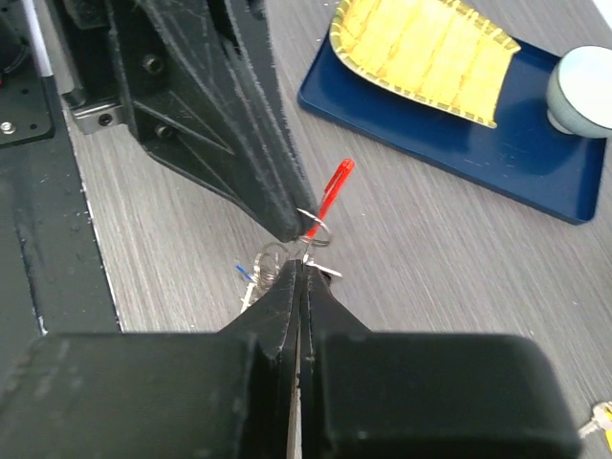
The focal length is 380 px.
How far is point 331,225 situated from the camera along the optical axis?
379 millimetres

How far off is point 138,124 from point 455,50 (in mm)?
417

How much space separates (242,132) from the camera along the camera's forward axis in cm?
12.8

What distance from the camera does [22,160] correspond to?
0.349 metres

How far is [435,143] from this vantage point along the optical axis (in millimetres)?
420

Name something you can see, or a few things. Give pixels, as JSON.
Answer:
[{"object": "keyring", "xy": [319, 243]}]

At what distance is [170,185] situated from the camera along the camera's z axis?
366 mm

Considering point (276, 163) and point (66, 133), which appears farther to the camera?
point (66, 133)

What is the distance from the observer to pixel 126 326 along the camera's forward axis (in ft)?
1.071

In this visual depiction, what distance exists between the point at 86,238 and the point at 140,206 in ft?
0.180

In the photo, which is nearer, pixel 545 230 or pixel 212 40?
pixel 212 40

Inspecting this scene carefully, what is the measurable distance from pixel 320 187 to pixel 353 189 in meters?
0.035

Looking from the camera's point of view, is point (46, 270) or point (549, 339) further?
point (549, 339)

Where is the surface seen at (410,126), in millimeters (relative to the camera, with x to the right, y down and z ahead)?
(117, -116, 422)

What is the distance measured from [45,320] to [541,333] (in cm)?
47.0

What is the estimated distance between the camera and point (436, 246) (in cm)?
38.9

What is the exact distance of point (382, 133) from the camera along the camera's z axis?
1.357 feet

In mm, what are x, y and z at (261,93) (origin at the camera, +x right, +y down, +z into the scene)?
(-16, -47, 130)
